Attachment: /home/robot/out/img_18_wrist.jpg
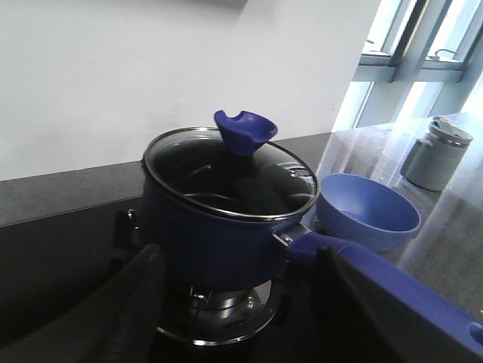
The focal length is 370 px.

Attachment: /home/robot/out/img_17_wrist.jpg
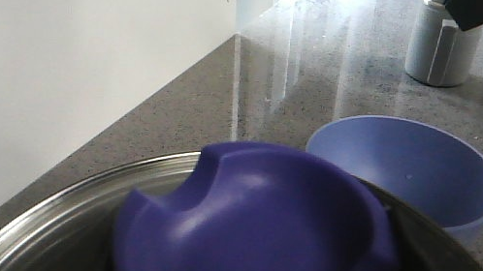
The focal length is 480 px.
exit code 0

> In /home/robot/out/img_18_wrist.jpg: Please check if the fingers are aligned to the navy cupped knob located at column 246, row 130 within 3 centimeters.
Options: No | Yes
Yes
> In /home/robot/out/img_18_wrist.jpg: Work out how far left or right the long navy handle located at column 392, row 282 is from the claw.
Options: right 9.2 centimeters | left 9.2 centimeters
right 9.2 centimeters
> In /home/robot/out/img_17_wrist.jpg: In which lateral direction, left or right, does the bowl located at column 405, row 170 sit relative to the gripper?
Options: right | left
right
